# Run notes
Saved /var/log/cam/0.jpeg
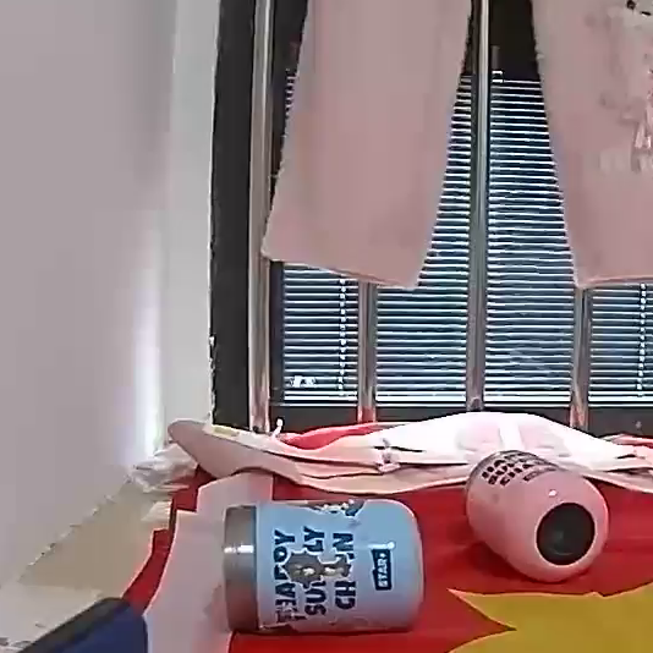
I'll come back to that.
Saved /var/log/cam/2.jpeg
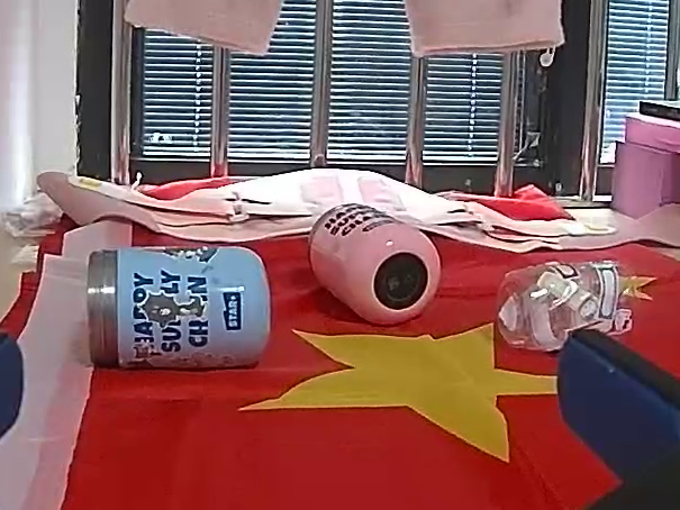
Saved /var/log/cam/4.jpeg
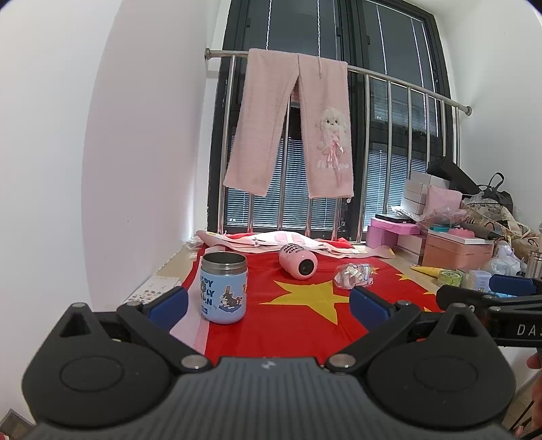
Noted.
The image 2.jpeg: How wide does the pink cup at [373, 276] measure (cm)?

7.5cm.

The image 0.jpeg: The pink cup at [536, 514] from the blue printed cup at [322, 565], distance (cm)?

17.1cm.

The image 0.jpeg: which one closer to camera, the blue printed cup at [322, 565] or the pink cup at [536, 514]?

The blue printed cup.

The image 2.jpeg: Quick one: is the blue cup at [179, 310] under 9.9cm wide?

Yes.

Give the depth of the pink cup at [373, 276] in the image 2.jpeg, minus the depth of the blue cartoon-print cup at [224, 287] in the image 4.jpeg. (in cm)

22.4cm.

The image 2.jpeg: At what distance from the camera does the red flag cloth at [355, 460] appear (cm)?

40.9cm.

